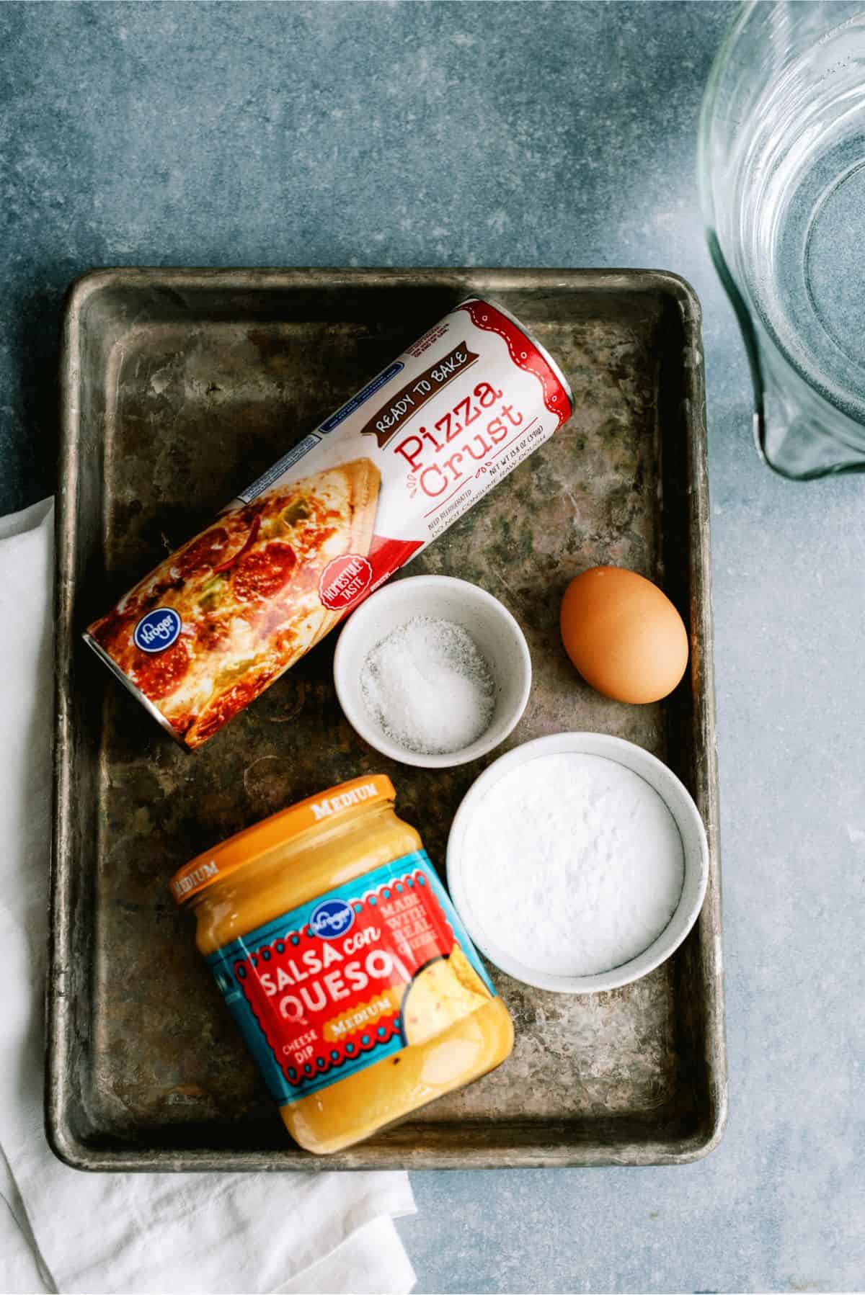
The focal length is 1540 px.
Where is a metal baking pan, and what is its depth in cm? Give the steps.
Position in the image: (163, 807)
Edge pixels: (345, 1163), (371, 269)
Size in the image = √((371 - 345)² + (1163 - 269)²) = 894 px
Physical size ≈ 33.6 cm
Depth = focal length · physical size / size in the image = 1540 · 33.6 / 894 = 57.9 cm
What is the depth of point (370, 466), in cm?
54.3
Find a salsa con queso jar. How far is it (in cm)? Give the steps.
Position in the image: (345, 964)
Edge pixels: (275, 814), (413, 1108)
Size in the image = √((413 - 275)² + (1108 - 814)²) = 325 px
Physical size ≈ 11.0 cm
Depth = focal length · physical size / size in the image = 1540 · 11.0 / 325 = 52.1 cm
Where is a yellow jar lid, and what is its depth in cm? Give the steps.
Position in the image: (279, 830)
Edge pixels: (170, 884), (388, 778)
Size in the image = √((388 - 170)² + (884 - 778)²) = 242 px
Physical size ≈ 8.2 cm
Depth = focal length · physical size / size in the image = 1540 · 8.2 / 242 = 52.2 cm
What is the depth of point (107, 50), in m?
0.626
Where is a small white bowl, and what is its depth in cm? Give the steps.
Position in the image: (678, 814)
Edge pixels: (525, 982), (647, 751)
Size in the image = √((647 - 525)² + (982 - 751)²) = 261 px
Physical size ≈ 9.4 cm
Depth = focal length · physical size / size in the image = 1540 · 9.4 / 261 = 55.5 cm
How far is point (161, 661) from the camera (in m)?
0.529
